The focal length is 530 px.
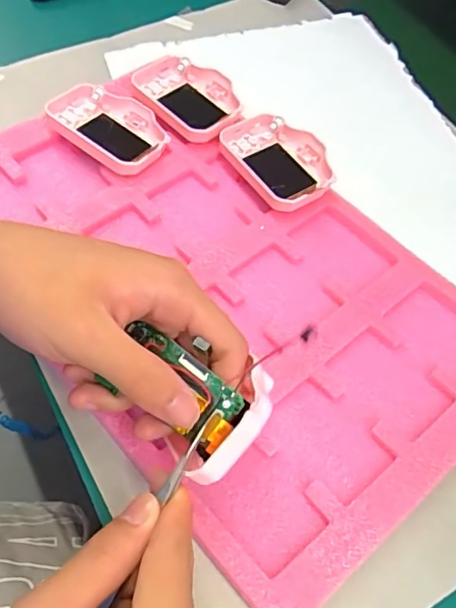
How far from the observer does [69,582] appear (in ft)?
0.61

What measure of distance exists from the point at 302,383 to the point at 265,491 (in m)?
0.07

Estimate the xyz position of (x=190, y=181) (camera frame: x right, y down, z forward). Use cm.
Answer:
(-2.8, -8.7, 39.2)

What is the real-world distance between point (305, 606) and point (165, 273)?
0.557 feet

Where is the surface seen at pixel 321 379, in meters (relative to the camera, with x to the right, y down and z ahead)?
(0.055, 0.045, 0.309)

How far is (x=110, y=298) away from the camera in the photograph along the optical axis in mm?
227

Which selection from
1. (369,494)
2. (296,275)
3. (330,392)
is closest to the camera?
(369,494)

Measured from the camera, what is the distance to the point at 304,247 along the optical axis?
36.8 cm

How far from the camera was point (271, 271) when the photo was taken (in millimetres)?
356

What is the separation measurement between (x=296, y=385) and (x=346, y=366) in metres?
0.03

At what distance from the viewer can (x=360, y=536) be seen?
25.8cm

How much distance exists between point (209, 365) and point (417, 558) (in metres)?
0.15

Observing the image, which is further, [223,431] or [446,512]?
[446,512]

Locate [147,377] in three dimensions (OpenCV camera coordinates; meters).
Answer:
(-0.034, 0.032, 0.223)

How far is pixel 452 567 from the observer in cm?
26.8

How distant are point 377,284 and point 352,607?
0.638 ft

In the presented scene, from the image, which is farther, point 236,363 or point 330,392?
point 330,392

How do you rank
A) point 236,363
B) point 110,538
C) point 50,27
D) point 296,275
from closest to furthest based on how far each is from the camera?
point 110,538 → point 236,363 → point 296,275 → point 50,27

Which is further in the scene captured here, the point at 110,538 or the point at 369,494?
the point at 369,494

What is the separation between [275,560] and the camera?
0.26 metres

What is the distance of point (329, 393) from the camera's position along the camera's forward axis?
0.31 m

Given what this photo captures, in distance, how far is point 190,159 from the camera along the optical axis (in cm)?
40.1

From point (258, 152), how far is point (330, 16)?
213 millimetres
